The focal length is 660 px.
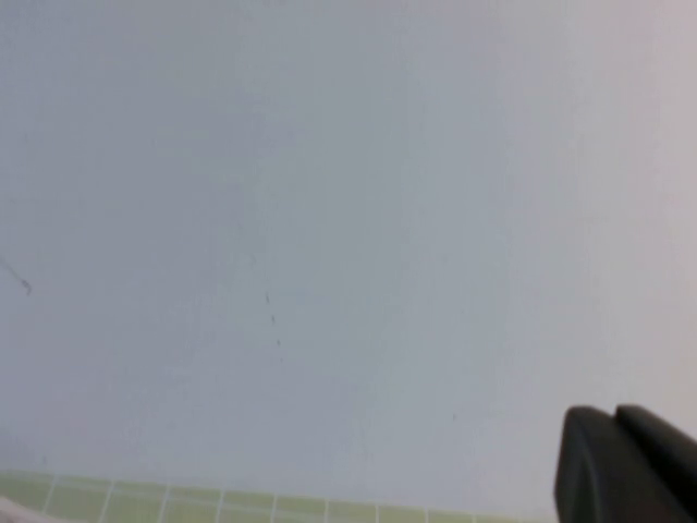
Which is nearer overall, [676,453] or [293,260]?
[676,453]

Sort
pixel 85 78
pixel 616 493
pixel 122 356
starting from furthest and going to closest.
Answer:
pixel 122 356
pixel 85 78
pixel 616 493

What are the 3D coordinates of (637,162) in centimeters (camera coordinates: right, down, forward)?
(23.3, -9.0, 53.2)

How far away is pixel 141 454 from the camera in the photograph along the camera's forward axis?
1.950ft

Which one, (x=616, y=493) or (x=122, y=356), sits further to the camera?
(x=122, y=356)

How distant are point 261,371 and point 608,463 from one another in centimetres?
50.0

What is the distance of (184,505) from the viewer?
589mm

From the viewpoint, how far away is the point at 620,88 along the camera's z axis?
0.511 metres

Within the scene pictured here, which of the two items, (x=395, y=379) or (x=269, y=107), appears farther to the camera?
(x=395, y=379)

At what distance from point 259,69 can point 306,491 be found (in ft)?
1.247

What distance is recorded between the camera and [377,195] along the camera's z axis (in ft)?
1.743

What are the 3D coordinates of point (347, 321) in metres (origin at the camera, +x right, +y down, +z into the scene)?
(0.001, 0.040, 0.568)

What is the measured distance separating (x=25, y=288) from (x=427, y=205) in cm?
33.2

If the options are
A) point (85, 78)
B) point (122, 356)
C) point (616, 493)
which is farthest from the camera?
point (122, 356)

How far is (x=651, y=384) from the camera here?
0.607 meters

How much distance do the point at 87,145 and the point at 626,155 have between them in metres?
0.421

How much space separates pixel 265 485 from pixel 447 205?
308mm

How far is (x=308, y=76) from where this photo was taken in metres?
0.499

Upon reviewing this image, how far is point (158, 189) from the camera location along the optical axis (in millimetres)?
522

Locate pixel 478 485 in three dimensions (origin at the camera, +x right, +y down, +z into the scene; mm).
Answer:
(127, 201, 637)

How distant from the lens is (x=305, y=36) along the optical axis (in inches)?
19.35

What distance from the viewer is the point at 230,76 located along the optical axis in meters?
0.498

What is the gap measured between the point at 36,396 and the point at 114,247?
151 millimetres
